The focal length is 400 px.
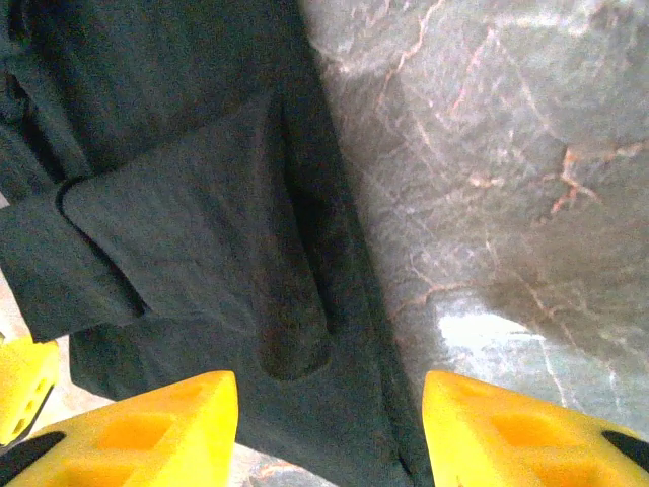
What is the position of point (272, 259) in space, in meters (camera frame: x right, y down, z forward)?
(-0.016, 0.005, 0.111)

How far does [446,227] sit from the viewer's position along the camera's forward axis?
0.10m

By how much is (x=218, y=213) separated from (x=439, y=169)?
7.1 cm

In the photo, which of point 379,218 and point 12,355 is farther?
point 12,355

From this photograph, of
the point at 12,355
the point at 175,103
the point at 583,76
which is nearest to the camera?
the point at 583,76

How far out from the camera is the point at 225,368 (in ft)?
0.59

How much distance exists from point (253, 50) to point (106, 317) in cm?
15.7

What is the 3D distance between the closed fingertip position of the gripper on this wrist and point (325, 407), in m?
0.06

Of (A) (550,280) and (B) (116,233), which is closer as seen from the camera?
(A) (550,280)

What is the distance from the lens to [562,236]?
8.2 centimetres

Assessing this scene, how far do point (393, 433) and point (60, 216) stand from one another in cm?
16.4

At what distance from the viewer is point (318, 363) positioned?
0.409ft

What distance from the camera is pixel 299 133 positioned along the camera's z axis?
0.348 feet

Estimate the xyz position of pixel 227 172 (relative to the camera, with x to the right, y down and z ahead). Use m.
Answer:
(-0.030, -0.020, 0.118)

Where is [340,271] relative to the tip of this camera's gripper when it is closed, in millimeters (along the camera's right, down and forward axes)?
(3, -26, 25)

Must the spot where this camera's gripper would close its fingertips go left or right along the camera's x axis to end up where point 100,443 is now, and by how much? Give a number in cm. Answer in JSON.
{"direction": "left", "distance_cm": 3.8}

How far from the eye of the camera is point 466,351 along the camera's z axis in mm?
109

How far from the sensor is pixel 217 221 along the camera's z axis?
12.9 cm

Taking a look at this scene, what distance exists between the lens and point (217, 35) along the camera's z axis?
4.23 inches

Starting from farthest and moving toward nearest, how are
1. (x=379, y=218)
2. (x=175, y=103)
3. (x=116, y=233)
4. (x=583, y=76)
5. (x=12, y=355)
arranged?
(x=12, y=355) → (x=116, y=233) → (x=175, y=103) → (x=379, y=218) → (x=583, y=76)

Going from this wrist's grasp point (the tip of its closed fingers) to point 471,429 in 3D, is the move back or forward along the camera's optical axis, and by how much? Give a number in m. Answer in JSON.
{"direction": "back", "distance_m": 0.029}

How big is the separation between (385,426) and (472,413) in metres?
0.08

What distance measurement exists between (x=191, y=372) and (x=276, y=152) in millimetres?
135

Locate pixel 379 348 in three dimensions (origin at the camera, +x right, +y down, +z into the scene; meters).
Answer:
(0.016, 0.034, 0.125)

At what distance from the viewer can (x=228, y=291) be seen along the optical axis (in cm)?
14.4

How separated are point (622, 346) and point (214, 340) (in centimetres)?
15.0

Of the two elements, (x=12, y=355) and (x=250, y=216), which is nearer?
(x=250, y=216)
